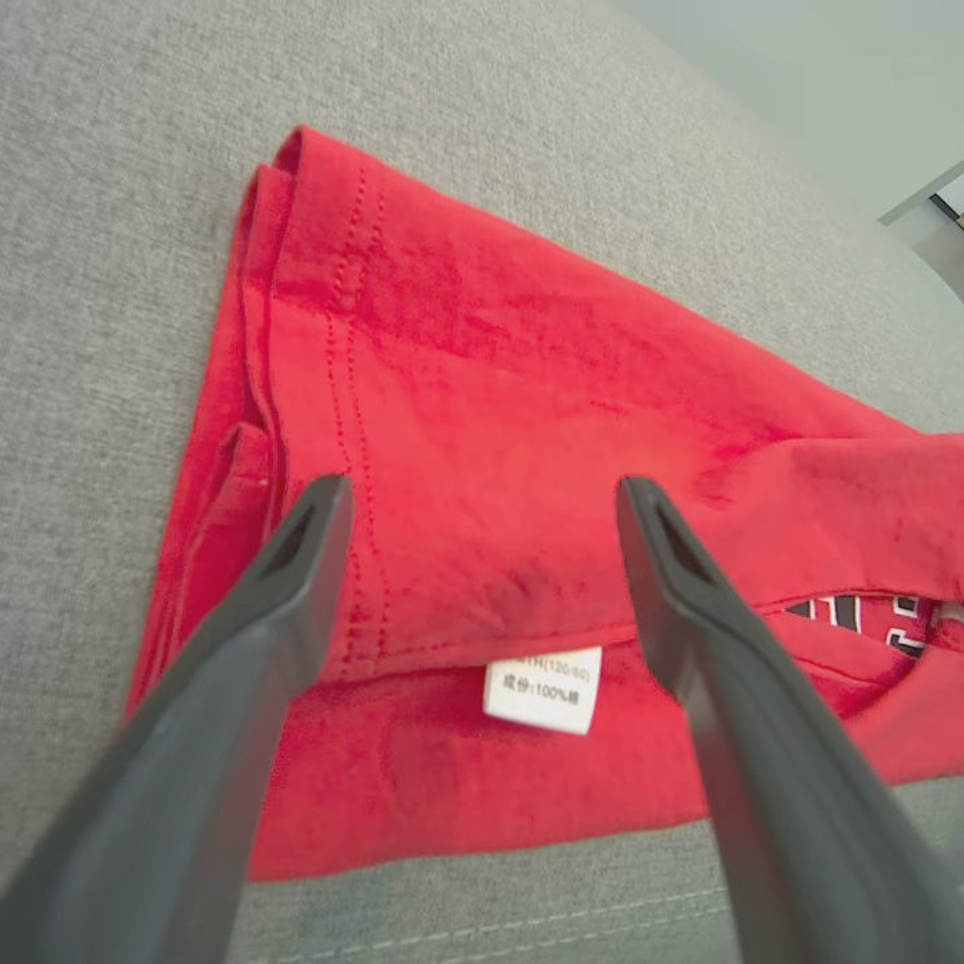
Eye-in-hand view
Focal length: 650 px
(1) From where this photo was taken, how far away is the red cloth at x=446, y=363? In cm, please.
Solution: approx. 14.4 centimetres
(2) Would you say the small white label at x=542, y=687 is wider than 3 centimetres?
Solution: no
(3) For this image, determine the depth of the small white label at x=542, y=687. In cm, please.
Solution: approx. 12.8 centimetres
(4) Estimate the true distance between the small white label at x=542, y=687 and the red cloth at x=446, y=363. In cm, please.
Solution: approx. 7.1 centimetres
